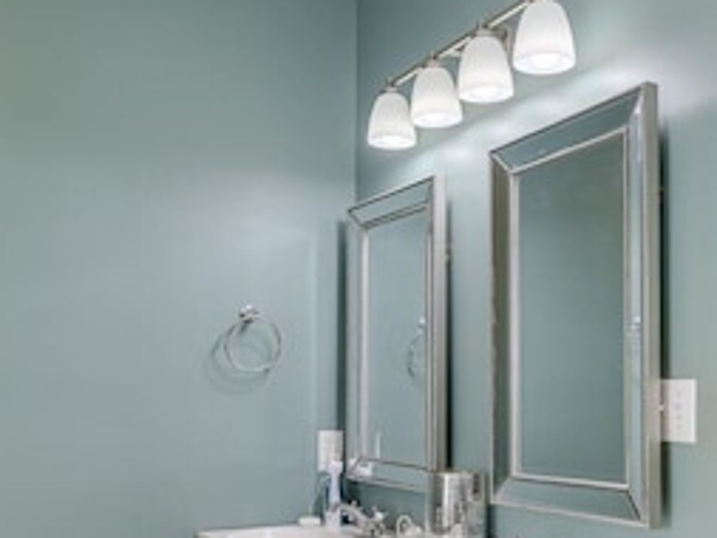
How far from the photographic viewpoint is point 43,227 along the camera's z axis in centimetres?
254

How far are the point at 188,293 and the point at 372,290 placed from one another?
20.5 inches

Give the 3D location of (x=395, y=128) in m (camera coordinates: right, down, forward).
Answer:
(0.11, -0.37, 2.50)

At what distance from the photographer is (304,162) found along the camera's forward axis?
2.89 m

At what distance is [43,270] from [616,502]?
1619 millimetres

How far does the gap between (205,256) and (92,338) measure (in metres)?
0.39

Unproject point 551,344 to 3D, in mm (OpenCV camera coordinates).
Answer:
(430, 166, 1970)

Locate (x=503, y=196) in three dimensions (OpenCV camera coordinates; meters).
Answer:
(0.35, -0.17, 2.15)

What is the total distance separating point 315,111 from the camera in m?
2.93

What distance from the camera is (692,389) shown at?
5.18 ft

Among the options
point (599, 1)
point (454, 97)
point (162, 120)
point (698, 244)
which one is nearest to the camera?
point (698, 244)

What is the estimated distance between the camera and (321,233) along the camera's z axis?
2876mm

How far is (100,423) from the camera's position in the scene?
2520 millimetres

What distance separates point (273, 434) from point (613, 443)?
1259 millimetres

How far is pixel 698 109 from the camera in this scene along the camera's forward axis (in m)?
1.64

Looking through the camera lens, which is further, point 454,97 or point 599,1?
point 454,97

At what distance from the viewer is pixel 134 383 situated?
257cm

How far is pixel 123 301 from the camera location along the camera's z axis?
2587mm

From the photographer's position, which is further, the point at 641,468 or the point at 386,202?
the point at 386,202

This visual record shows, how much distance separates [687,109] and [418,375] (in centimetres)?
110

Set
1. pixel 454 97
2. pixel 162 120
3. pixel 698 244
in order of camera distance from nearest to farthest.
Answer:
pixel 698 244 < pixel 454 97 < pixel 162 120

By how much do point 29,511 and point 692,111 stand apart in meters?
1.89
